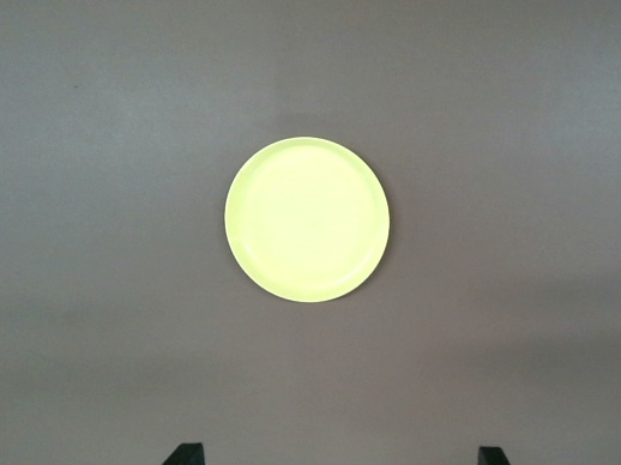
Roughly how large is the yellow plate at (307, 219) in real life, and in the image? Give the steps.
Physical size ≈ 18.7 cm
Opposite edges: (248, 160), (366, 279)
Apparent size = sqrt((366 - 248)^2 + (279 - 160)^2) = 168 px
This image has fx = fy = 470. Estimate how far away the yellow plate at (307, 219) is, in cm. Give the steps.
Distance = focal length * physical size / apparent size = 470 * 18.7 / 168 = 52.3 cm
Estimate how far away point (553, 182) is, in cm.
52.8
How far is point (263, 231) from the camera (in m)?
0.536
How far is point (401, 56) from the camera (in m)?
0.498
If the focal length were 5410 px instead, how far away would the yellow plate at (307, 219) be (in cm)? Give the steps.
Distance = focal length * physical size / apparent size = 5410 * 18.7 / 168 = 602.2 cm
